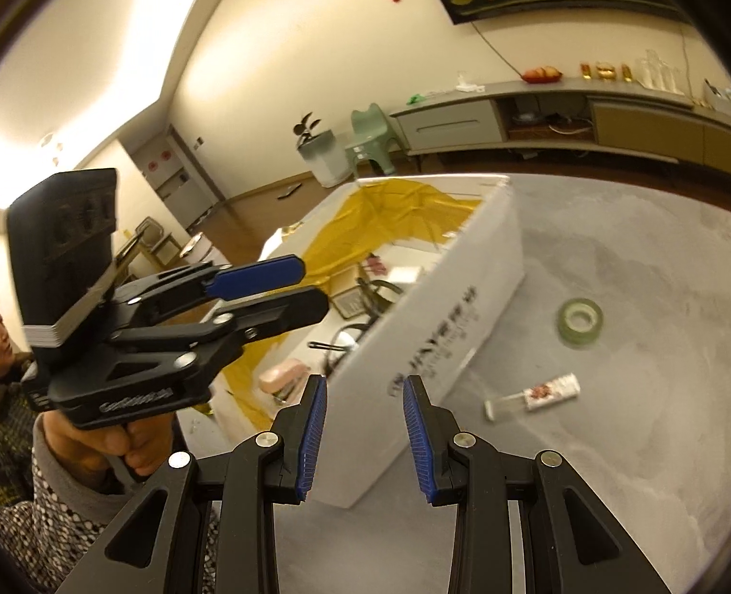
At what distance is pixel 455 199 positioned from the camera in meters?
0.294

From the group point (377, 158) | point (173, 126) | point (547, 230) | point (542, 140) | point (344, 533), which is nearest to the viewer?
point (344, 533)

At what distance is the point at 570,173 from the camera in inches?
43.00

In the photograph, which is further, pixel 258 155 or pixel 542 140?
pixel 258 155

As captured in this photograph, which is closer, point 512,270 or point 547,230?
point 512,270

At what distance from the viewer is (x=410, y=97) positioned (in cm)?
163.9

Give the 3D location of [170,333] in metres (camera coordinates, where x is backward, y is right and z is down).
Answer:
(-0.101, -0.080, 0.014)

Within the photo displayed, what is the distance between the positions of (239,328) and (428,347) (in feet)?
0.427

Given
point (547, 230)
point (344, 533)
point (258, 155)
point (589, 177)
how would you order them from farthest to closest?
point (258, 155)
point (589, 177)
point (547, 230)
point (344, 533)

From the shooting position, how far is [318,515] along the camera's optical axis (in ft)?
0.690

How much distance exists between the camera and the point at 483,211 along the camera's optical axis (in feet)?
0.676

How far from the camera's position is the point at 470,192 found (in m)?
0.272

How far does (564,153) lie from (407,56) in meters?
1.100

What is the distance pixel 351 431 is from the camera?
0.173 m

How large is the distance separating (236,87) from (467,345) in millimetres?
3514

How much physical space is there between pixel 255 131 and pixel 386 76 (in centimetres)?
195.1

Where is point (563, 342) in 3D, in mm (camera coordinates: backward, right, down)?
(-223, 181, 40)

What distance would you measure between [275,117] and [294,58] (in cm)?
79.2

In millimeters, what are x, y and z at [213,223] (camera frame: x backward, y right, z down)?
(-4194, -2426, -1188)

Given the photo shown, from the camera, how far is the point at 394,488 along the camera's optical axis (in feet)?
0.675

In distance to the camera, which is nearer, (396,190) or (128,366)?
(128,366)

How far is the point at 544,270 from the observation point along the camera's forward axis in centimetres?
28.8

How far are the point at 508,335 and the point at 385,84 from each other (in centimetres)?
204.4
